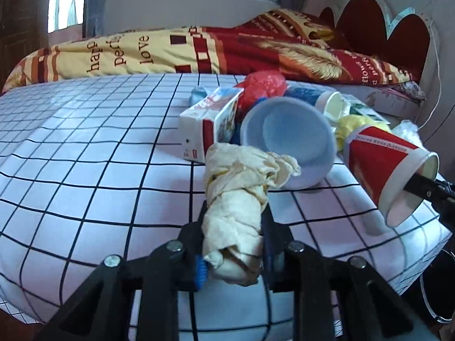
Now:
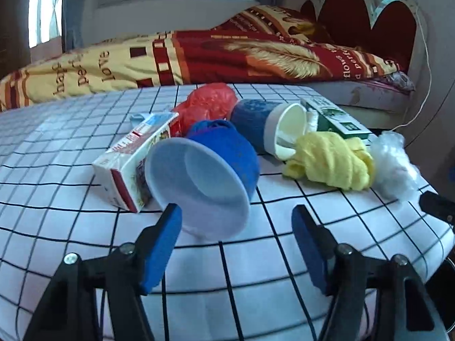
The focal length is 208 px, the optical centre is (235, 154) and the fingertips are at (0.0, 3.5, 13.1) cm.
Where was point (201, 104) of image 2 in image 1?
[260, 85]
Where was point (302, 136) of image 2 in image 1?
[342, 118]
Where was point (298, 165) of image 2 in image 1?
[341, 138]
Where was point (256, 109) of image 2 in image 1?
[306, 94]
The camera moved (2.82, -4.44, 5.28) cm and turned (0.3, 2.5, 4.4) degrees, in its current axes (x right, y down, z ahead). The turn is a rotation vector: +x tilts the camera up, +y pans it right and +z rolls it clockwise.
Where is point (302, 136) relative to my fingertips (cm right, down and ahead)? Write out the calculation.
Same point in image 1: (342, 118)
Lens distortion: too large to triangulate
Estimated depth ≈ 20.7 cm
Right of the camera ≈ 7.0 cm
Down from the camera ≈ -1.8 cm
From the fingertips = (right, down, depth) − fingertips = (7.0, -1.8, 20.7) − (0.0, 3.5, 13.1) = (7.0, -5.3, 7.6) cm
Would closing now pinch that exact spot? no
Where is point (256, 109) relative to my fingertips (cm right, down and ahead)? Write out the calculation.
Same point in image 1: (306, 94)
Lens distortion: too large to triangulate
Estimated depth ≈ 23.6 cm
Right of the camera = (x − centre x) × depth / focal length = (256 − 235) × 23.6 / 208 = 2.4 cm
Down from the camera = (y − centre y) × depth / focal length = (109 − 154) × 23.6 / 208 = -5.1 cm
From the fingertips = (right, down, depth) − fingertips = (2.4, -5.1, 23.6) − (0.0, 3.5, 13.1) = (2.4, -8.6, 10.5) cm
Would closing now pinch that exact spot? no
